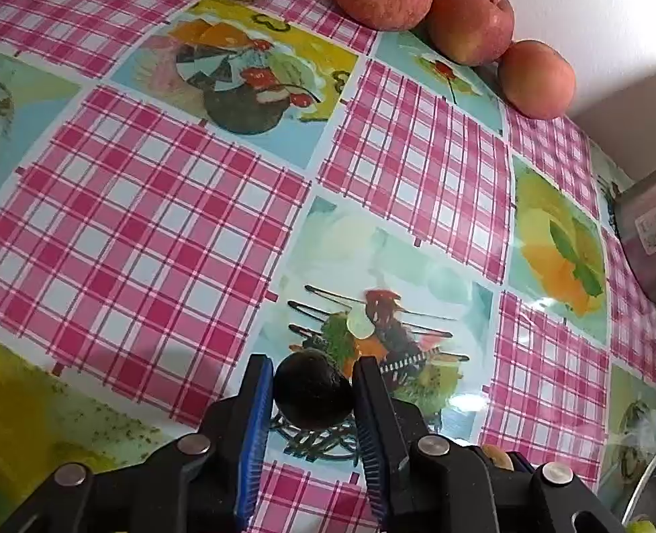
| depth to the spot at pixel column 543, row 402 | 20.2 centimetres. |
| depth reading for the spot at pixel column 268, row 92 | 20.3 centimetres. |
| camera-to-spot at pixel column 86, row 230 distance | 14.4 centimetres. |
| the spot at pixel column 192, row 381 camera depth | 14.1 centimetres. |
